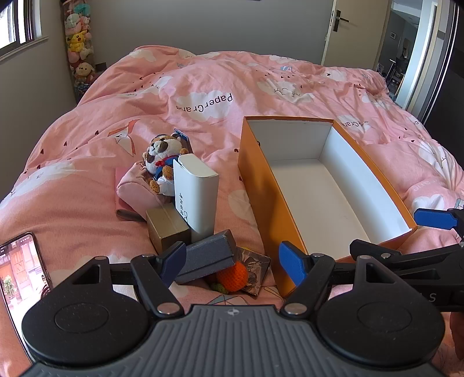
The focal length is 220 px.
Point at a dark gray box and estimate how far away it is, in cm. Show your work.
Pixel: (207, 255)
Endpoints: (197, 241), (210, 274)
Apparent size = √((210 − 197)² + (274 − 241)²) = 35 px
Physical size ≈ 3.9 cm
Depth = focal length × physical size / apparent size = 220 × 3.9 / 35 = 24.5 cm
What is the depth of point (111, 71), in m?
0.684
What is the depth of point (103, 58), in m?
1.542
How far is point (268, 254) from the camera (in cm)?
33.0
